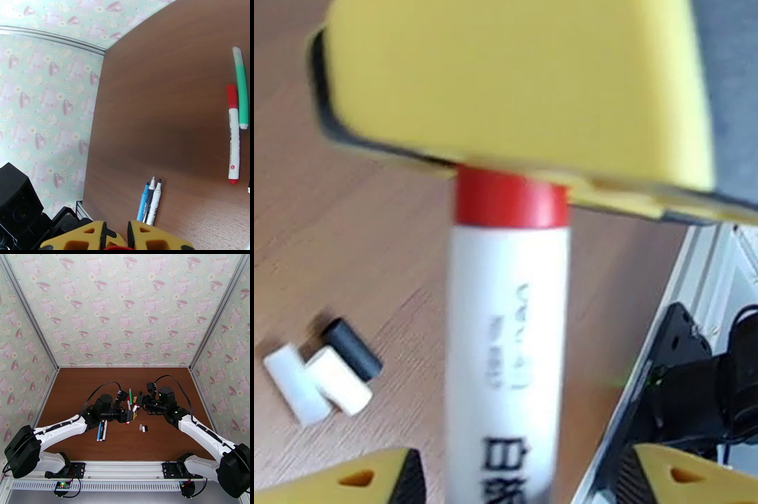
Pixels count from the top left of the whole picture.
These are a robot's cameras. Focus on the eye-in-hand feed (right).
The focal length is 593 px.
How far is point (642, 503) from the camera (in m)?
0.075
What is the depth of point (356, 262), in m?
0.294
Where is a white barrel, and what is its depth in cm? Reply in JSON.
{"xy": [498, 362], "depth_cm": 6.9}
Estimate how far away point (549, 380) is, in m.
0.072
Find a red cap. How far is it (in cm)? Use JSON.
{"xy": [512, 198], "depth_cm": 6.7}
